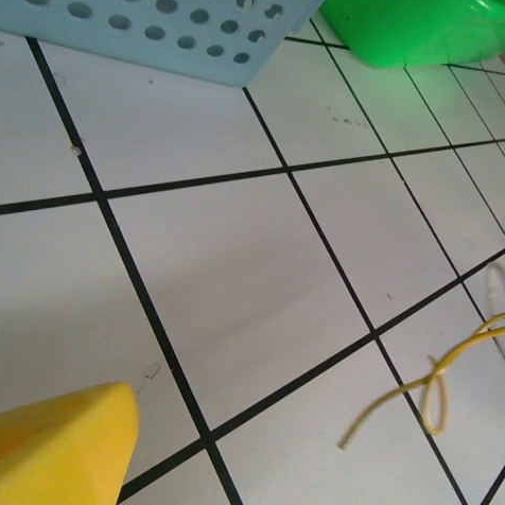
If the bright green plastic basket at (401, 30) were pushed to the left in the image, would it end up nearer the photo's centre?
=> yes
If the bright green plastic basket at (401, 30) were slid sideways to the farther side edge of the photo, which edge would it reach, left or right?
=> left
